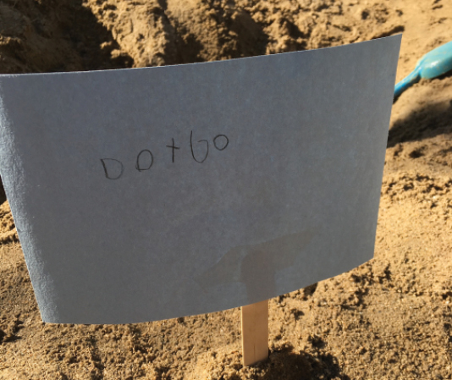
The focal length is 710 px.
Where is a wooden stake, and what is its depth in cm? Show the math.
Position in the image: (255, 333)
Edges: (251, 365), (257, 302)
Size in pixels = √((257 - 251)² + (365 - 302)²) = 63 px
Real size ≈ 4.3 cm
Distance from the camera = focal length × real size / size in pixels = 710 × 4.3 / 63 = 48.5 cm
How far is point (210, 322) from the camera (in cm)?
58.4
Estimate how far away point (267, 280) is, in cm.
42.2
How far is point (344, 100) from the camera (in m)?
0.406
